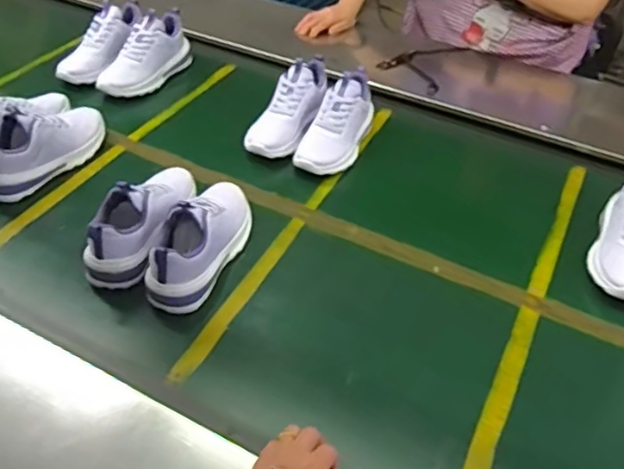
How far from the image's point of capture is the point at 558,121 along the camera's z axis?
4.760 ft

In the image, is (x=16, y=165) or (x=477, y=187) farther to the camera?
(x=477, y=187)

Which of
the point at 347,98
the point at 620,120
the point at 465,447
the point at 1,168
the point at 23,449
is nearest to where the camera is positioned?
the point at 23,449

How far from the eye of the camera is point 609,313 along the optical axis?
82.5cm

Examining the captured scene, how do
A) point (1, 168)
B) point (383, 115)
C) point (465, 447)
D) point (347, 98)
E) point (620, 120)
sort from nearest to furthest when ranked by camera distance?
point (465, 447)
point (1, 168)
point (347, 98)
point (383, 115)
point (620, 120)

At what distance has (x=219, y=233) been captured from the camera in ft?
2.555

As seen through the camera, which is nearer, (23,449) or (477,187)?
(23,449)

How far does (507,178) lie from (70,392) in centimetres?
109.6

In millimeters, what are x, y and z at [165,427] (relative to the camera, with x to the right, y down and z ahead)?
(-146, 191, 595)

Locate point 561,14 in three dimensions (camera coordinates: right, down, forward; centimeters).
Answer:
(53.6, -47.3, 128.6)

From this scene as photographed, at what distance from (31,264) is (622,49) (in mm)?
2542

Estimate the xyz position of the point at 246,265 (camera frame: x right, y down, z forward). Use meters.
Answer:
(-0.090, 0.044, 0.830)

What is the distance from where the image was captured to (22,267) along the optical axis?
0.767 m

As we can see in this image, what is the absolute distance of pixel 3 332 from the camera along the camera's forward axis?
68.4cm

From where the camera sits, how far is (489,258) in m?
1.428

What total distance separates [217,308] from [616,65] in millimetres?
2428

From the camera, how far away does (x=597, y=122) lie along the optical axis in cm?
141.7

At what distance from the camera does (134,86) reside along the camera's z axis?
109.4cm

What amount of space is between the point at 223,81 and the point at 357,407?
2.500ft

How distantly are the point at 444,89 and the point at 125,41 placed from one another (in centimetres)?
76.0

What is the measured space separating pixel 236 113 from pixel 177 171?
372 mm

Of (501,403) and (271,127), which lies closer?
(501,403)

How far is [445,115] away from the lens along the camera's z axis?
1.179 meters
